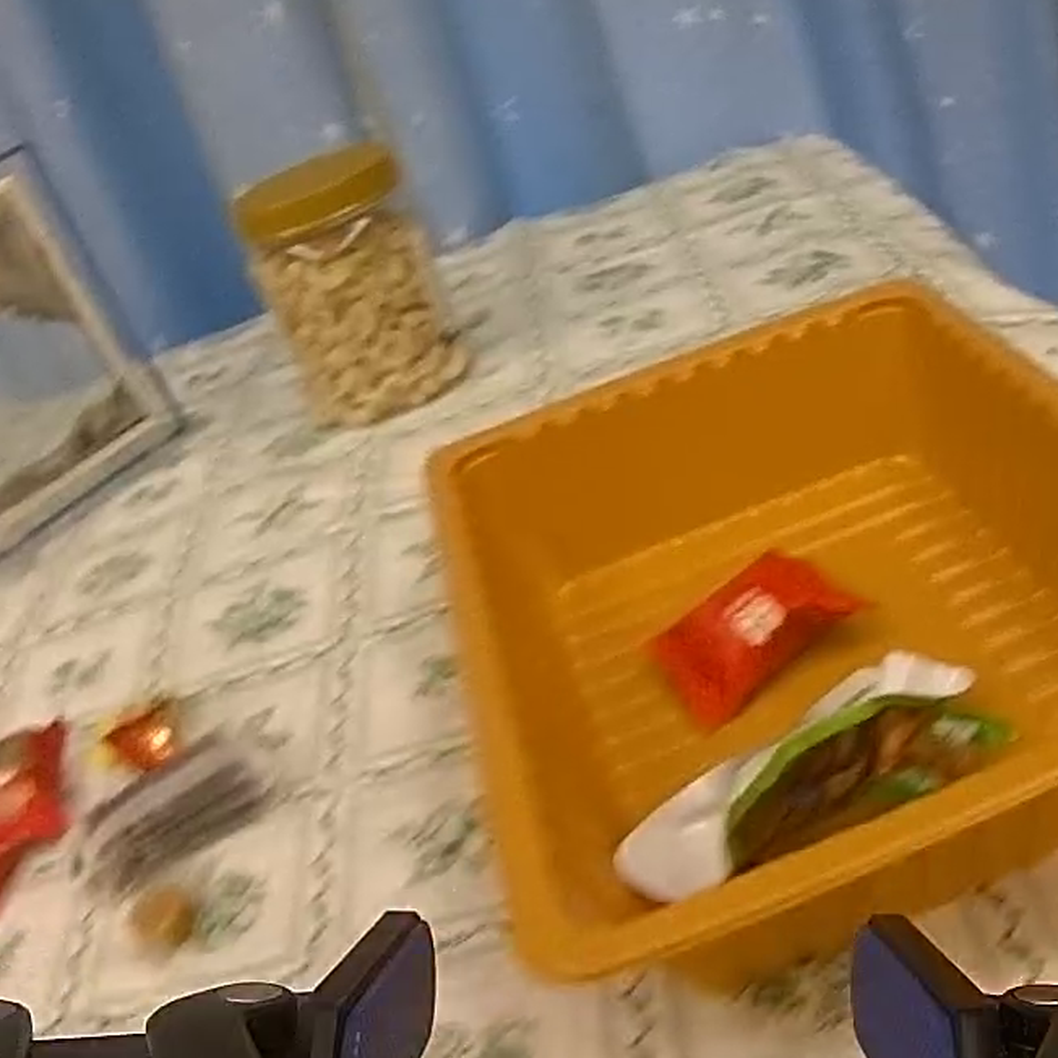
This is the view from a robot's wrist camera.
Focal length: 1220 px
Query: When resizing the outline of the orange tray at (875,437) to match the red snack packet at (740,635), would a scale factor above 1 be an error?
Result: yes
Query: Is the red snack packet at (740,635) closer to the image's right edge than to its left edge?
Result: yes
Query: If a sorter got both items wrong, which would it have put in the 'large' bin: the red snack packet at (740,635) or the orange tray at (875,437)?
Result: the red snack packet
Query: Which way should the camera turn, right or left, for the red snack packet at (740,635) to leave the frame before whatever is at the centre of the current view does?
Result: left
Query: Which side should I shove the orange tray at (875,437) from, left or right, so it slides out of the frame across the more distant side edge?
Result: right
